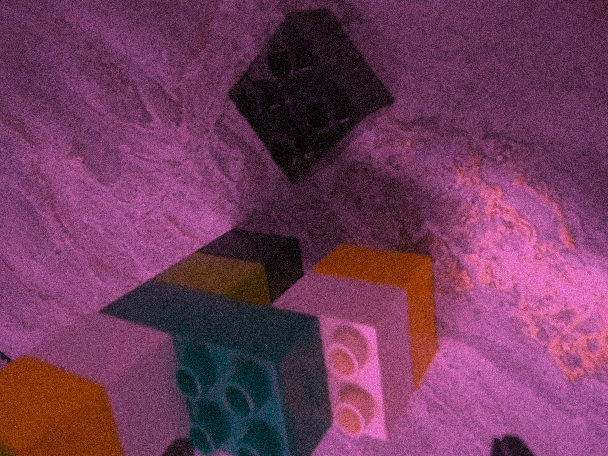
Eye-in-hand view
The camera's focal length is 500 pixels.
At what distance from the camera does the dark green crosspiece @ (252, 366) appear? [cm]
around 11.5 cm
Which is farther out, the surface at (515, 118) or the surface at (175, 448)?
the surface at (515, 118)
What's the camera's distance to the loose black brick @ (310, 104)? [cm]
around 12.5 cm
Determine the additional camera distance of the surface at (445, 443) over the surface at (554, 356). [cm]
around 3.3 cm
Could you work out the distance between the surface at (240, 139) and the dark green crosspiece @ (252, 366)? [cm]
around 8.2 cm
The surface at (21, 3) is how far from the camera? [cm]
around 21.3 cm
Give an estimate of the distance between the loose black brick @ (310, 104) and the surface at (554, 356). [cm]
around 9.4 cm
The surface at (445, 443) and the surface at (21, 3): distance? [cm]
around 23.0 cm
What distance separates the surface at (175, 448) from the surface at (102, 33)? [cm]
around 15.3 cm
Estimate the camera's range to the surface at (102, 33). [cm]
around 19.2 cm
